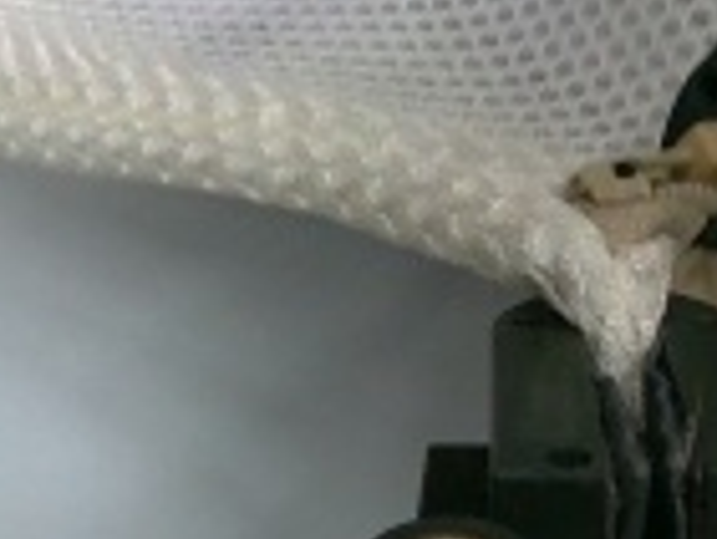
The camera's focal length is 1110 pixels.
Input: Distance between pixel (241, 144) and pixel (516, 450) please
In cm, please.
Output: 4.9 cm.
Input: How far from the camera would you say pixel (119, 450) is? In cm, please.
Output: 20.7 cm.
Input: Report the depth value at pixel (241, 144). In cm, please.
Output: 11.6 cm.
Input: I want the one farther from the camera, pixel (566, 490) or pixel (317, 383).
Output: Pixel (317, 383).
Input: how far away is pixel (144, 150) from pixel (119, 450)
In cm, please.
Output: 9.7 cm.
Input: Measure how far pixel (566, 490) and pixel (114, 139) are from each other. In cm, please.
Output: 7.1 cm.
